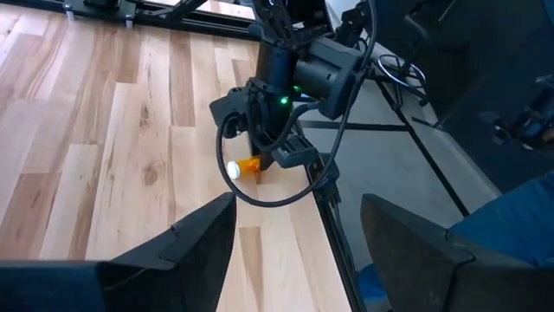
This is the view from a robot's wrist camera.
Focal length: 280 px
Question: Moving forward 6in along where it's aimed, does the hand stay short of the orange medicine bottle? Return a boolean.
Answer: true

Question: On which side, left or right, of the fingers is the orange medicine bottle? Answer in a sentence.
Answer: In the photo, the orange medicine bottle is found to the left of the gripper.

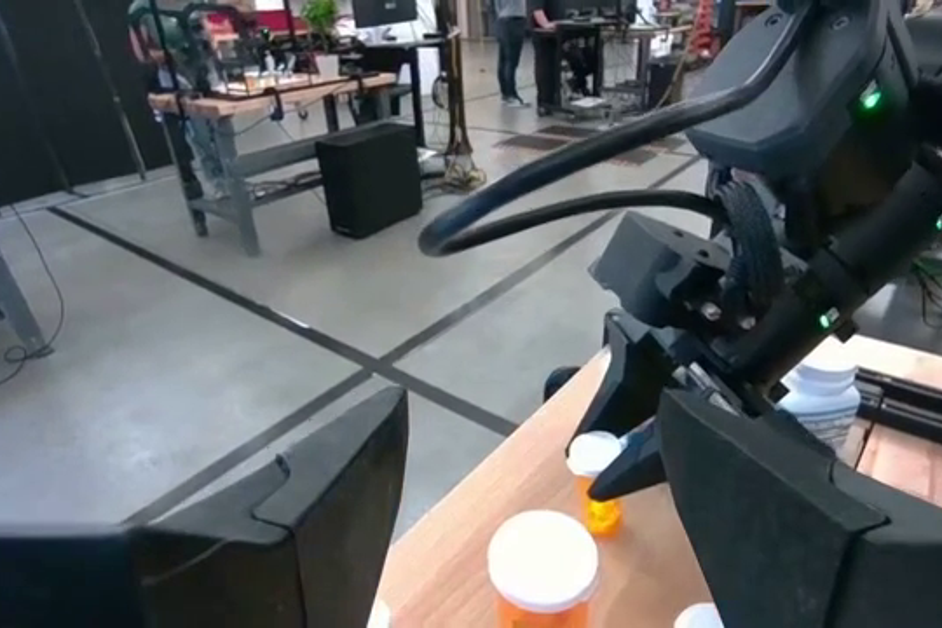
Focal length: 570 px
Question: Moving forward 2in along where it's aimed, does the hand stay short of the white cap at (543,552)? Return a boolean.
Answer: true

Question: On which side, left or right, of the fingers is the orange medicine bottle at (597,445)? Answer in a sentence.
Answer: In the photo, the orange medicine bottle at (597,445) is found to the right of the gripper.

